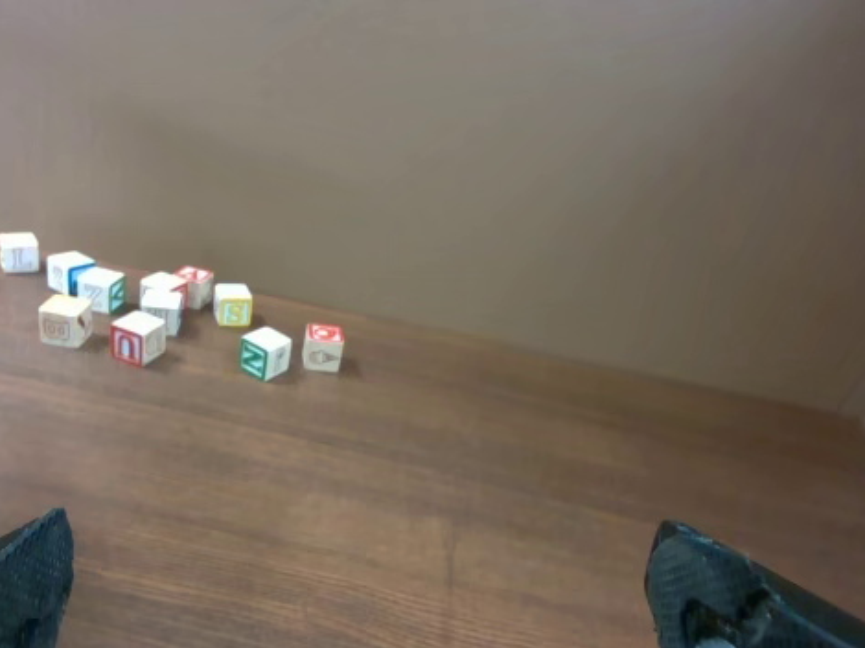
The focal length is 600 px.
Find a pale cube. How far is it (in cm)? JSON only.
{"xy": [265, 348], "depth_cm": 46.6}
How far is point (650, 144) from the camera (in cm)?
54.0
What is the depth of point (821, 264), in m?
0.574
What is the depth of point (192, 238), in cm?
61.2
